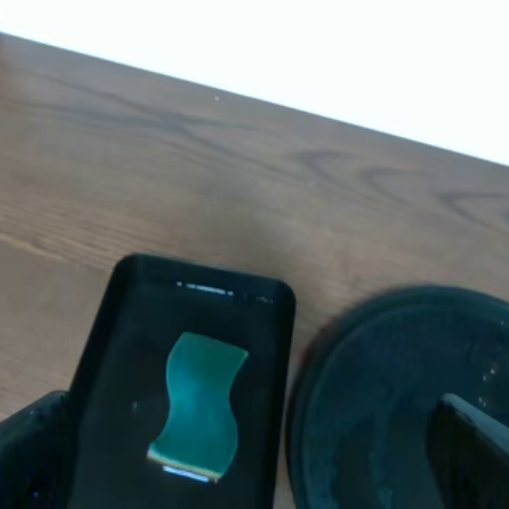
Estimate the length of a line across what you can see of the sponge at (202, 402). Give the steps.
Real size ≈ 12.2 cm
Opposite edges: (186, 476), (216, 339)
Size in the image = √((216 − 186)² + (476 − 339)²) = 140 px
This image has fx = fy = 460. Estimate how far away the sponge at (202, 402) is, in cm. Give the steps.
Depth = focal length × real size / size in the image = 460 × 12.2 / 140 = 40.1 cm
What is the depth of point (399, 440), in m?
0.441
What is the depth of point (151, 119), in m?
0.645
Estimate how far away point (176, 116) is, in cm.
65.3
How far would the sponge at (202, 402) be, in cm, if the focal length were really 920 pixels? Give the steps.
Depth = focal length × real size / size in the image = 920 × 12.2 / 140 = 80.2 cm
